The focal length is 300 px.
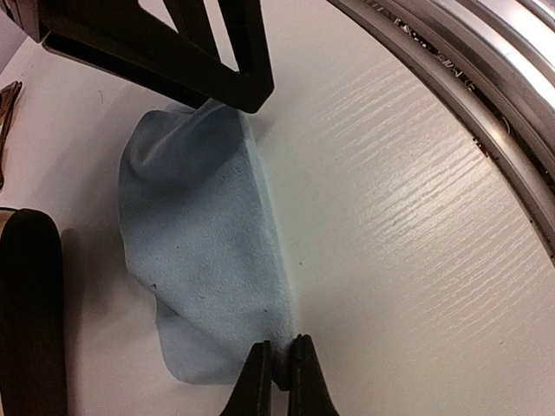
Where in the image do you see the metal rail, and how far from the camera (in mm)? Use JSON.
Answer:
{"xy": [468, 95], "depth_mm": 100}

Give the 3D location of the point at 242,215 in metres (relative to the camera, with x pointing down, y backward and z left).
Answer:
(0.005, -0.115, 0.010)

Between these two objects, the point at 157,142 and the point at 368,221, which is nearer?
the point at 368,221

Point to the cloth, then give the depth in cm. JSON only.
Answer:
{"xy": [199, 260], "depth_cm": 11.7}

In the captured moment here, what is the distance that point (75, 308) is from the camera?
0.464 ft

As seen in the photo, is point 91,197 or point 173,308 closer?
point 173,308

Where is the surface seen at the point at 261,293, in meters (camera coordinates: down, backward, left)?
(0.033, -0.105, 0.003)

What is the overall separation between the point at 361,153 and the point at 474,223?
0.049 m

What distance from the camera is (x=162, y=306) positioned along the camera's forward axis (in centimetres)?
11.9

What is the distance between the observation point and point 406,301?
0.089m

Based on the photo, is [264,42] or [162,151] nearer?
[264,42]

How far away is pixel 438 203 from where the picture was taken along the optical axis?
92 millimetres

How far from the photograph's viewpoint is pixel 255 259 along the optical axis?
10.9 centimetres

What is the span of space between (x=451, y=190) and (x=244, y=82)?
83 millimetres

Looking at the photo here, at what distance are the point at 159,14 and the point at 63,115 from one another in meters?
0.111

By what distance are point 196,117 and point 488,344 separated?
0.498 feet

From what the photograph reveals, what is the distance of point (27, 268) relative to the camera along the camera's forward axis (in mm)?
106

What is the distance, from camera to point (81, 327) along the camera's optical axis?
0.137m

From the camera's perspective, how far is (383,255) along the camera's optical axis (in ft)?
0.312
